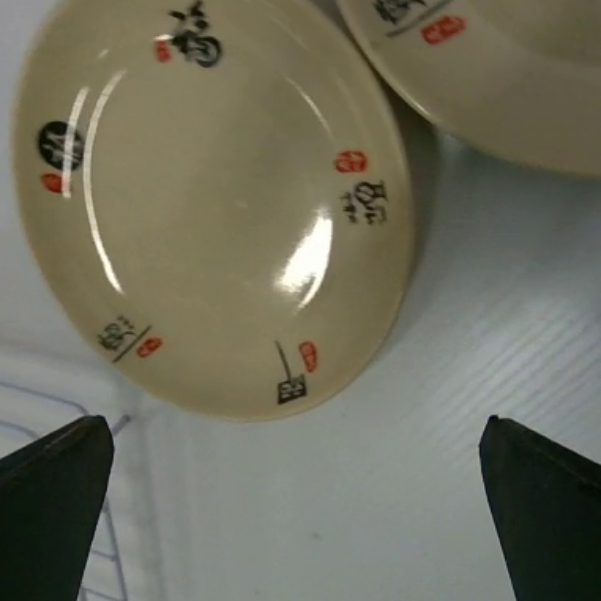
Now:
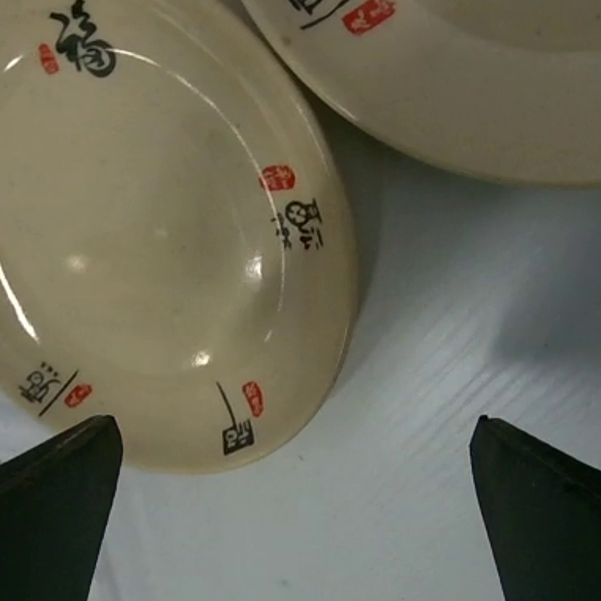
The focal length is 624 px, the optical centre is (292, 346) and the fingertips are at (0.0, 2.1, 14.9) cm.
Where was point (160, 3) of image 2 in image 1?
[272, 9]
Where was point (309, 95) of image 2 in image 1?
[389, 91]
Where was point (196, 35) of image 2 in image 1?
[300, 37]
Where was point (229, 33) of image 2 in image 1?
[327, 37]
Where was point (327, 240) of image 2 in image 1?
[390, 217]
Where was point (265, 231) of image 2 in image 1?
[335, 207]
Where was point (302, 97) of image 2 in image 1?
[382, 92]
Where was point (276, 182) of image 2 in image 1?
[349, 165]
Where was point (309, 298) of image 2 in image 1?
[368, 268]
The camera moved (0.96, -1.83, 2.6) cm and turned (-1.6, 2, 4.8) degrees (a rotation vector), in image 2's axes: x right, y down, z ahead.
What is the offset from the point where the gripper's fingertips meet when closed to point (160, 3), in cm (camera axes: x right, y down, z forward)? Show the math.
Match in image 1: (272, 9)
Lens distortion: small
Without the rotation = (272, 9) rotated by (1.6, -2, -4.8) degrees = (220, -11)
Shift in x = 220 - 160 = 60 px
Pixels from centre = 220 - 292 = -72 px
Depth = (focal length * move right - pixels from centre * move ahead) / shift = (624 * 0.96 - (-72) * 2.6) / 60 = (599.04 - (-187.2)) / 60 = 786.24 / 60 = 13.1 cm
Right of the camera = (x - centre x) * depth / focal length = (160 - 292) * 13.1 / 624 = -2.8 cm
Down from the camera = (y - centre y) * depth / focal length = (3 - 346) * 13.1 / 624 = -7.2 cm
Offset = (right, down, depth) - fingertips = (-2.8, -7.2, 13.1) - (0.0, 2.1, 14.9) = (-2.8, -9.3, -1.8) cm
Would the fingertips close on that exact spot? no
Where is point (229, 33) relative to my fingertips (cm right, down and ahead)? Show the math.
Match in image 1: (327, 37)
Lens distortion: small
Without the rotation = (327, 37) rotated by (1.6, -2, -4.8) degrees = (278, 14)
Shift in x = 278 - 229 = 49 px
Pixels from centre = 278 - 292 = -14 px
Depth = (focal length * move right - pixels from centre * move ahead) / shift = (624 * 0.96 - (-14) * 2.6) / 49 = (599.04 - (-36.4)) / 49 = 635.44 / 49 = 13.0 cm
Right of the camera = (x - centre x) * depth / focal length = (229 - 292) * 13.0 / 624 = -1.3 cm
Down from the camera = (y - centre y) * depth / focal length = (33 - 346) * 13.0 / 624 = -6.5 cm
Offset = (right, down, depth) - fingertips = (-1.3, -6.5, 13.0) - (0.0, 2.1, 14.9) = (-1.3, -8.6, -1.9) cm
Would the fingertips close on that exact spot? no
